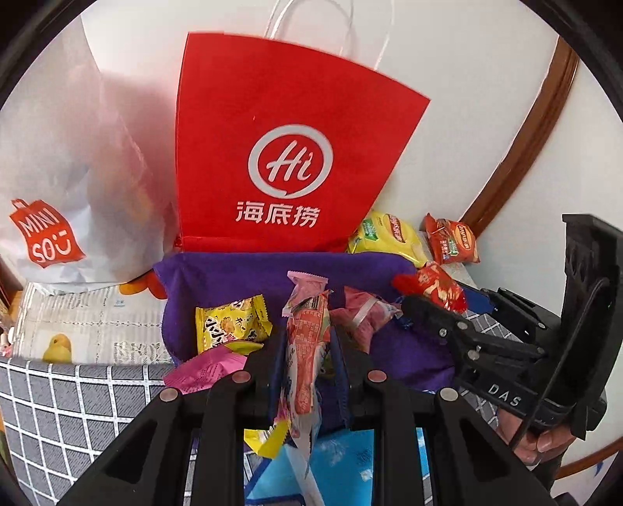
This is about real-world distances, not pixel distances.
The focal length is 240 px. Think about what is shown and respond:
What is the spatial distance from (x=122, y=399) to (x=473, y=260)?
730 millimetres

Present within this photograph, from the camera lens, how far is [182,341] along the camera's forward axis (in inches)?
7.79

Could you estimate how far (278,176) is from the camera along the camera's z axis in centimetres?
22.8

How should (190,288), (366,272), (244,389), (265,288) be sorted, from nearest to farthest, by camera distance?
(244,389) → (190,288) → (265,288) → (366,272)

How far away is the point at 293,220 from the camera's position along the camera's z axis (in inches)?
10.87

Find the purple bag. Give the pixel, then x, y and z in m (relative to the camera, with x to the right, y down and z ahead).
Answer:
(273, 269), at (-0.043, -0.001, 0.301)

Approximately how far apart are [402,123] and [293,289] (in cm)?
23.2

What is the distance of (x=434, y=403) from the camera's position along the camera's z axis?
0.062 m

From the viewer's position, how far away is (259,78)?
142 millimetres

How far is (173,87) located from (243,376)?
0.305 metres

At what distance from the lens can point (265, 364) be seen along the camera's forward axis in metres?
0.084

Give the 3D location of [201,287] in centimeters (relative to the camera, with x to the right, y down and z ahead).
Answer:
(-12.3, 2.0, 25.9)

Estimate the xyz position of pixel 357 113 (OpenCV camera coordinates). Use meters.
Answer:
(0.046, -0.144, 0.184)

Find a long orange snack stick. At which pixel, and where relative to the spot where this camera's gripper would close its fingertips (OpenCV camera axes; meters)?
(306, 350), offset (0.000, 0.002, -0.027)

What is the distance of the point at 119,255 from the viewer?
0.652 feet

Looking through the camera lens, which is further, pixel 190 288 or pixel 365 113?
pixel 190 288

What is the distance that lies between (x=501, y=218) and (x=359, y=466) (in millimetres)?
678

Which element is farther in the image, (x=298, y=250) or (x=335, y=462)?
(x=298, y=250)

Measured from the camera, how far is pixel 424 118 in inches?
12.32
